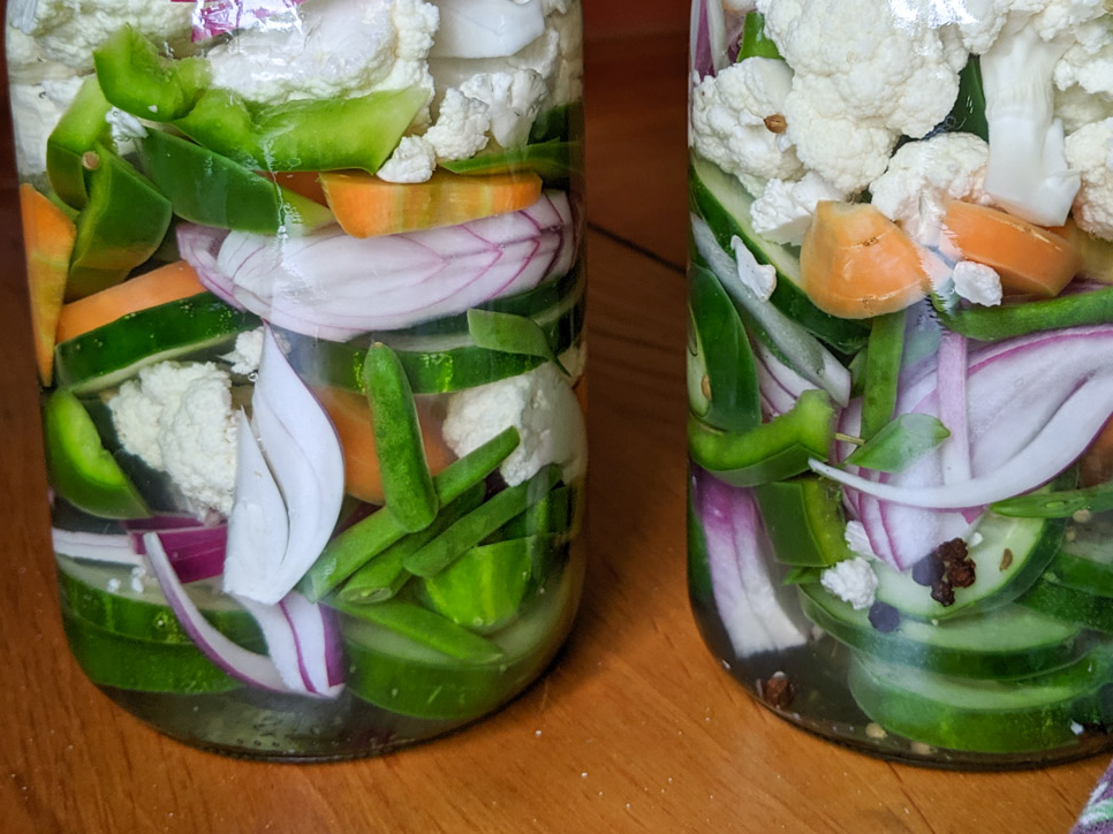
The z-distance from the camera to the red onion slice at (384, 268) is 41.9 centimetres.
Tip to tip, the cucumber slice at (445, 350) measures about 4.8 centimetres.
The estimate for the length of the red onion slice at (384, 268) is 6.2 centimetres.
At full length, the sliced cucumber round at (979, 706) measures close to 4.3 centimetres.
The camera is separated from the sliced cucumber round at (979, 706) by 43.3 centimetres.
